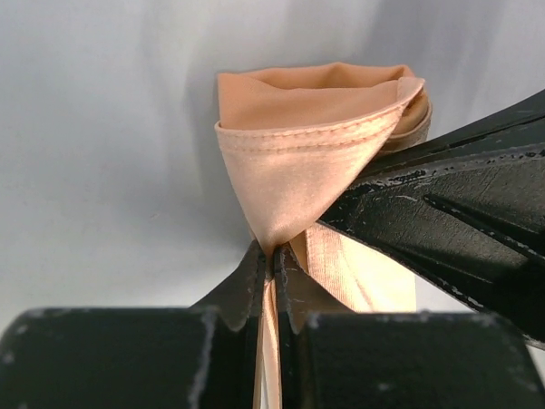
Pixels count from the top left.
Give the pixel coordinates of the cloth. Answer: (298, 159)
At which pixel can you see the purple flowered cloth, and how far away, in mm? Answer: I can't spot any purple flowered cloth.
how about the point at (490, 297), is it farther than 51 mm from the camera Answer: Yes
